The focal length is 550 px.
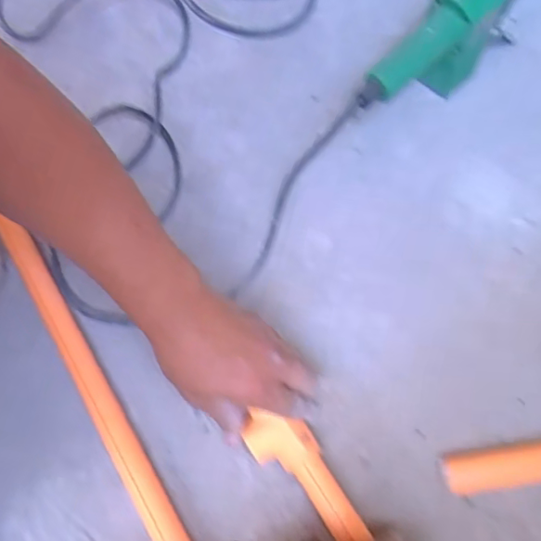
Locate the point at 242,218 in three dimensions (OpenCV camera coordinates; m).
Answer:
(-0.028, -0.053, 0.554)

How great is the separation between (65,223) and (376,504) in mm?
324

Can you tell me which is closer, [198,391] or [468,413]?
[198,391]

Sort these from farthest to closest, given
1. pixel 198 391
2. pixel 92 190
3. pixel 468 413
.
pixel 468 413, pixel 198 391, pixel 92 190

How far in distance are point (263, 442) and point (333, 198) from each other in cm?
24.9

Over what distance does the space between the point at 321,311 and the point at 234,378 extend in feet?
0.441

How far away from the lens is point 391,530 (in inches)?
17.10

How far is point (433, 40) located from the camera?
1.670 feet

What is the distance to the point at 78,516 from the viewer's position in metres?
0.455

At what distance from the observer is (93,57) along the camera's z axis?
67.3cm

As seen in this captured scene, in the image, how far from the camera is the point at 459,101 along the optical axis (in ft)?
1.923

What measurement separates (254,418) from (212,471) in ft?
0.192

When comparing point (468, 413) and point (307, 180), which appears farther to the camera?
point (307, 180)

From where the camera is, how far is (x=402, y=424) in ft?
1.572

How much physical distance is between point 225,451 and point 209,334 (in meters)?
0.124

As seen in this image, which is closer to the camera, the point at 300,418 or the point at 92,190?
the point at 92,190

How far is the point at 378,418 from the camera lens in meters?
0.482

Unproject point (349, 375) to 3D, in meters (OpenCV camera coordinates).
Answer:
(0.072, 0.095, 0.499)

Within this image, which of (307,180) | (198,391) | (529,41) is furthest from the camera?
(529,41)

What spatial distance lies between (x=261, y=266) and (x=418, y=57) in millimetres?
250

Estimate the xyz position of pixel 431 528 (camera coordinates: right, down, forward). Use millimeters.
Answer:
(126, 203, 435)

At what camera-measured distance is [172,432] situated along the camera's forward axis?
0.475m

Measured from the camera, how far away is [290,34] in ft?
2.095
